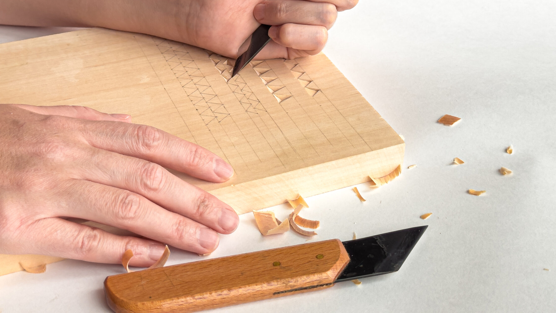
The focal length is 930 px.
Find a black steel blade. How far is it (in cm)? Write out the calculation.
Location: (379, 253)
Endpoints: (334, 281), (427, 227)
Span in pixels = √((427 − 334)² + (281 − 227)²) = 108 px
Physical span ≈ 5.0 cm
Depth = focal length × physical span ÷ span in pixels = 930 × 5.0 ÷ 108 = 43.1 cm
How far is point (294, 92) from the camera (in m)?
0.519
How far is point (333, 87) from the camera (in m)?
0.521
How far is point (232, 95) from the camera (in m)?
0.519
